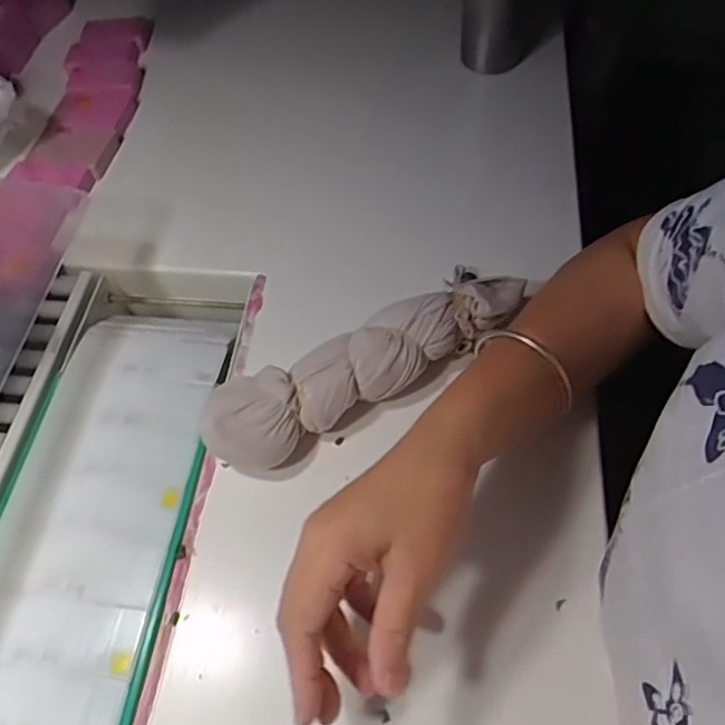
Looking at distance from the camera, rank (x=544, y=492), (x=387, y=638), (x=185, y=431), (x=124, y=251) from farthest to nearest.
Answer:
(x=124, y=251) > (x=185, y=431) > (x=544, y=492) > (x=387, y=638)

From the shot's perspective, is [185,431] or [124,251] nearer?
[185,431]

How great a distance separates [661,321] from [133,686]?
0.369 meters

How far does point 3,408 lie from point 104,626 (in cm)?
18.4

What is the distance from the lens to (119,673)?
365mm

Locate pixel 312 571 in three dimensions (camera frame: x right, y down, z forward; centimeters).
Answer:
(-2.2, 9.5, 29.5)

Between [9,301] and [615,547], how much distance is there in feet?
1.520

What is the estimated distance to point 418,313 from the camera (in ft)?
1.440

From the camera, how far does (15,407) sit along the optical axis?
18.45 inches

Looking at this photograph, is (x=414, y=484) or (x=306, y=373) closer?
(x=414, y=484)

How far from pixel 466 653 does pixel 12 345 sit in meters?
0.390

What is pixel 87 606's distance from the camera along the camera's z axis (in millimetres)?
382

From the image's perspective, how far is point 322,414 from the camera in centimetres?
41.8

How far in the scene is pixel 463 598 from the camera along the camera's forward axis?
1.254 ft

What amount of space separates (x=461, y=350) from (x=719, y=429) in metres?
0.200

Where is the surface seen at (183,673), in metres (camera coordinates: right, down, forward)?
(-0.101, 0.175, 0.368)

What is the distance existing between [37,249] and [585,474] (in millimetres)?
453

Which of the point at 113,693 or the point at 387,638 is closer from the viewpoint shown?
the point at 387,638

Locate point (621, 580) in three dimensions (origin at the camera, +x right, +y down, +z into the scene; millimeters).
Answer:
(131, 110, 329)

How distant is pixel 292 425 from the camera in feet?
1.357

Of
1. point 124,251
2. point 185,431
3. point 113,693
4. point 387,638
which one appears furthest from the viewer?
point 124,251

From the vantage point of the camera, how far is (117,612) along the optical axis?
381mm

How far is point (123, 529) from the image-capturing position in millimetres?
408
